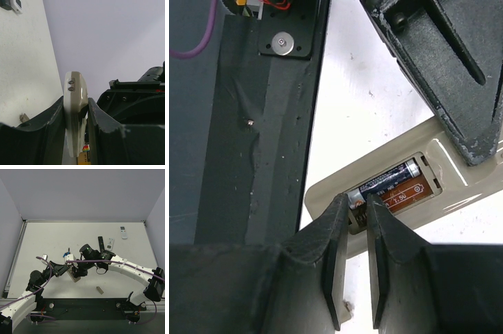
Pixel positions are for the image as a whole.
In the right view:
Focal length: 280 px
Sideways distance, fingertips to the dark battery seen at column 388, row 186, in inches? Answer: Something like 0.7 in right.
